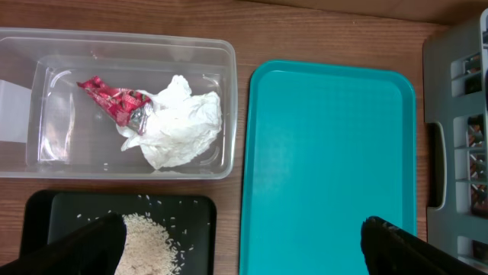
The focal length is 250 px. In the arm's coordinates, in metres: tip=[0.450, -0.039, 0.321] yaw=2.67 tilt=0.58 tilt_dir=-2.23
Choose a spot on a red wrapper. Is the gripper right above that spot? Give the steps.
Red wrapper: pixel (119, 100)
Where the gripper would land: (220, 180)
Error right in the picture ~ -0.153 m
Error up in the picture ~ 0.118 m
Picture right, in the arm's axes = (cos(yaw), sin(yaw)) = (cos(2.67), sin(2.67)) = (-0.891, 0.454)
Picture up, in the arm's axes = (-sin(yaw), cos(yaw)) = (-0.454, -0.891)
Move = error right * picture right + error up * picture up = -0.153 * (-0.891, 0.454) + 0.118 * (-0.454, -0.891) = (0.083, -0.175) m
Goal = tip + move = (0.450, -0.039) + (0.083, -0.175) = (0.533, -0.214) m
Distance to move = sqrt(0.083**2 + (-0.175)**2) = 0.194 m
Lined up (within 0.02 m)? 0.194 >= 0.02, so no
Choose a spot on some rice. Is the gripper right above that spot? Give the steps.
Rice: pixel (149, 254)
Where the gripper would land: (220, 180)
Error right in the picture ~ -0.110 m
Error up in the picture ~ -0.117 m
Picture right, in the arm's axes = (cos(yaw), sin(yaw)) = (cos(2.67), sin(2.67)) = (-0.891, 0.454)
Picture up, in the arm's axes = (-sin(yaw), cos(yaw)) = (-0.454, -0.891)
Move = error right * picture right + error up * picture up = -0.110 * (-0.891, 0.454) + (-0.117) * (-0.454, -0.891) = (0.151, 0.054) m
Goal = tip + move = (0.450, -0.039) + (0.151, 0.054) = (0.601, 0.015) m
Distance to move = sqrt(0.151**2 + 0.054**2) = 0.160 m
Lined up (within 0.02 m)? 0.160 >= 0.02, so no
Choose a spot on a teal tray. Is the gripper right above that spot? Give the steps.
Teal tray: pixel (329, 170)
Where the gripper would land: (220, 180)
Error right in the picture ~ 0.189 m
Error up in the picture ~ 0.017 m
Picture right, in the arm's axes = (cos(yaw), sin(yaw)) = (cos(2.67), sin(2.67)) = (-0.891, 0.454)
Picture up, in the arm's axes = (-sin(yaw), cos(yaw)) = (-0.454, -0.891)
Move = error right * picture right + error up * picture up = 0.189 * (-0.891, 0.454) + 0.017 * (-0.454, -0.891) = (-0.176, 0.071) m
Goal = tip + move = (0.450, -0.039) + (-0.176, 0.071) = (0.274, 0.032) m
Distance to move = sqrt((-0.176)**2 + 0.071**2) = 0.190 m
Lined up (within 0.02 m)? 0.190 >= 0.02, so no
